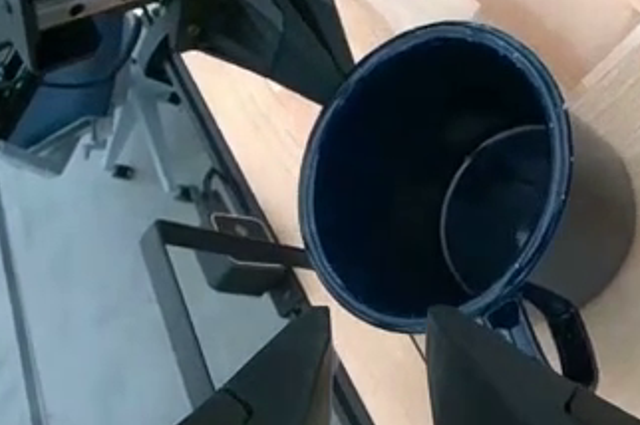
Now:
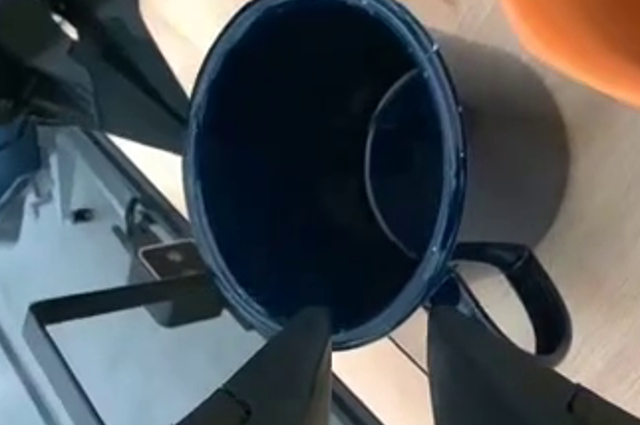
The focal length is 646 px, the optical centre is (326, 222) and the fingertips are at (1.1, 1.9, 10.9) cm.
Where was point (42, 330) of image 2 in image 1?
[162, 247]
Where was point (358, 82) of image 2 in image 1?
[464, 119]
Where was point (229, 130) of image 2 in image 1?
[361, 119]
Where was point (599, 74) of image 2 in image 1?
out of view
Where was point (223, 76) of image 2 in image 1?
[377, 73]
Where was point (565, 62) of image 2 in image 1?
out of view
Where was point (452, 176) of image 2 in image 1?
[545, 222]
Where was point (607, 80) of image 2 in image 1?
out of view
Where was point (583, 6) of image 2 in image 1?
out of view
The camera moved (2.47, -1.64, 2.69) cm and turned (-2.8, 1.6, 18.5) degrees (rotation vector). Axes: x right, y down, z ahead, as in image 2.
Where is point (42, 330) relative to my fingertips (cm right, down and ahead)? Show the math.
Same point in image 1: (162, 247)
Lens distortion: small
With the camera's turn undone = (162, 247) rotated by (2.8, -1.6, -18.5) degrees = (155, 270)
Parallax in x = 155 - 42 = 113 px
Pixels from centre = 155 - 326 = -171 px
Depth = (focal length × move right - pixels from centre × move ahead) / parallax = (646 × 2.47 - (-171) × 2.69) / 113 = (1595.62 - (-459.99)) / 113 = 2055.61 / 113 = 18.2 cm
Right of the camera = (x - centre x) × depth / focal length = (42 - 326) × 18.2 / 646 = -8.0 cm
Down from the camera = (y - centre y) × depth / focal length = (330 - 222) × 18.2 / 646 = 3.0 cm
From the fingertips = (right, down, depth) - fingertips = (-8.0, 3.0, 18.2) - (1.1, 1.9, 10.9) = (-9.1, 1.1, 7.3) cm
Between the fingers? no
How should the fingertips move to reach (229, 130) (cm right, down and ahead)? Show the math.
Same point in image 1: (361, 119)
Lens distortion: small
With the camera's turn undone = (361, 119) rotated by (2.8, -1.6, -18.5) degrees = (304, 84)
Parallax in x = 304 - 229 = 75 px
Pixels from centre = 304 - 326 = -22 px
Depth = (focal length × move right - pixels from centre × move ahead) / parallax = (646 × 2.47 - (-22) × 2.69) / 75 = (1595.62 - (-59.18)) / 75 = 1654.8 / 75 = 22.1 cm
Right of the camera = (x - centre x) × depth / focal length = (229 - 326) × 22.1 / 646 = -3.3 cm
Down from the camera = (y - centre y) × depth / focal length = (130 - 222) × 22.1 / 646 = -3.1 cm
From the fingertips = (right, down, depth) - fingertips = (-3.3, -3.1, 22.1) - (1.1, 1.9, 10.9) = (-4.4, -5.0, 11.2) cm
Between the fingers? no
